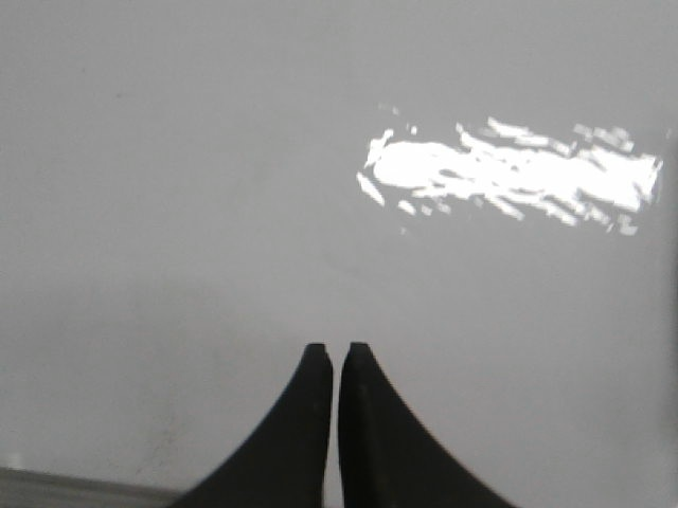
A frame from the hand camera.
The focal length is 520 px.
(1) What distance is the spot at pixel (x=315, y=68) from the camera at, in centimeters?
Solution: Depth: 22 centimeters.
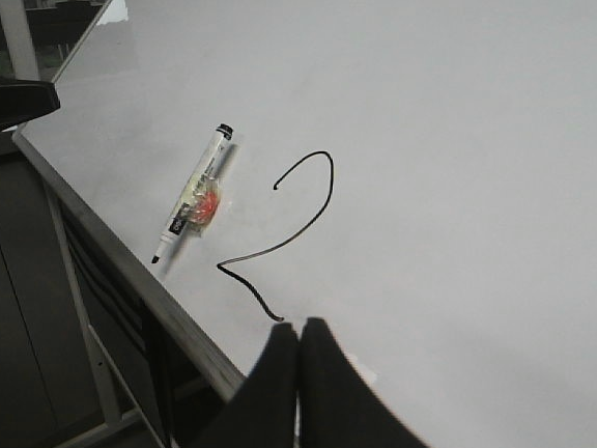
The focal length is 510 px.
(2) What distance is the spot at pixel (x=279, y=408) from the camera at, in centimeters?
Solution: Depth: 8 centimeters.
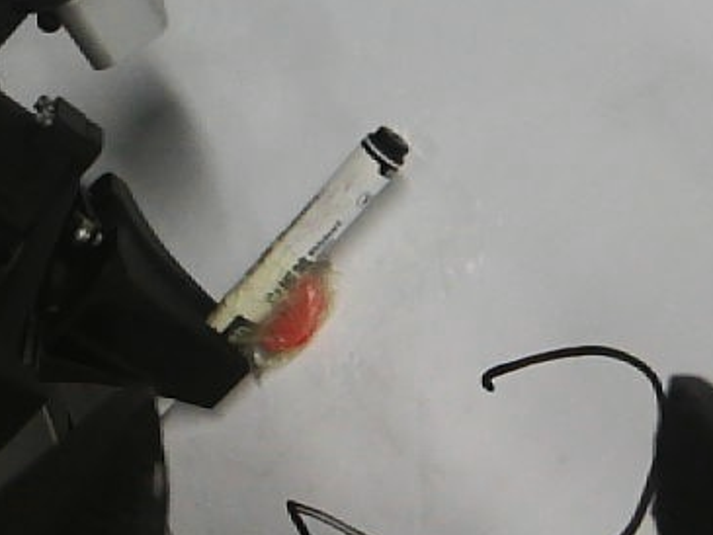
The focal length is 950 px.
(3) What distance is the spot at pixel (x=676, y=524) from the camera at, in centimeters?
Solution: Depth: 11 centimeters.
